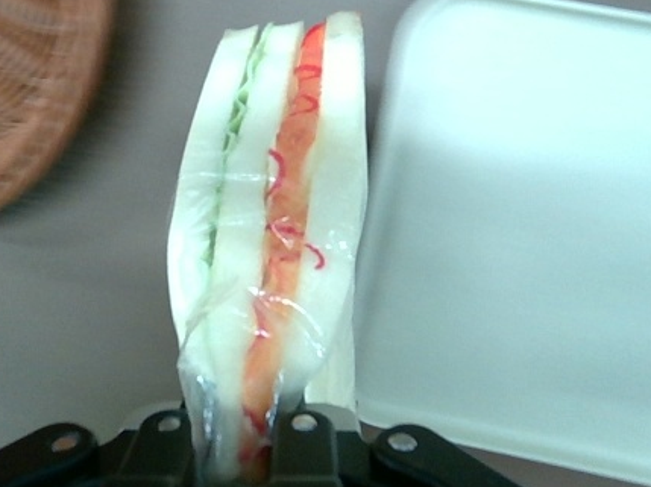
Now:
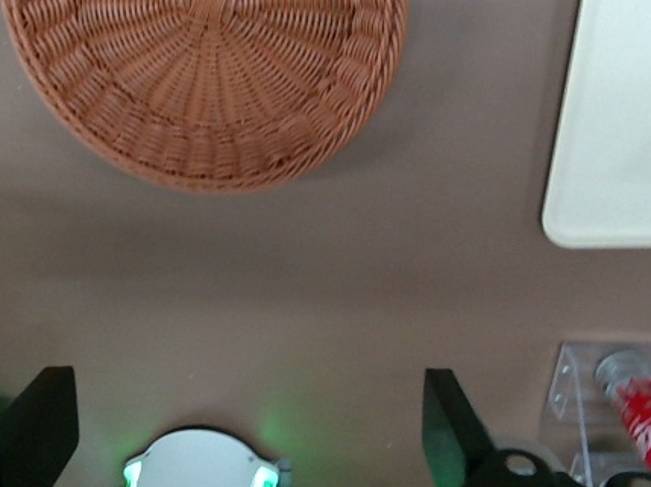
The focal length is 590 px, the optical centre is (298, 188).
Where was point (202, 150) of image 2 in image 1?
out of view
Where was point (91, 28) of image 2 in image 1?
out of view
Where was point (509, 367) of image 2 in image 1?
out of view
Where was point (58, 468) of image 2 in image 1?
on the gripper
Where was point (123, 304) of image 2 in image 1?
out of view
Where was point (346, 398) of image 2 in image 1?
out of view
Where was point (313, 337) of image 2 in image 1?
hidden
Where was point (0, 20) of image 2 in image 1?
out of view
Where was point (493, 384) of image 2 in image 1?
out of view
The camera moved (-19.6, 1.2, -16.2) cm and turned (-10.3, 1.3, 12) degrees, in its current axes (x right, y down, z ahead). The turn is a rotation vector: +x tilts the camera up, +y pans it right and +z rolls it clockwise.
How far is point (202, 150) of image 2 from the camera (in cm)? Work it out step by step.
In image 1: out of view, so can't triangulate
Depth ≈ 50.3 cm
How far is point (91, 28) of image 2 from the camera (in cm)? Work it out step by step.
In image 1: out of view, so can't triangulate
Depth ≈ 47.3 cm
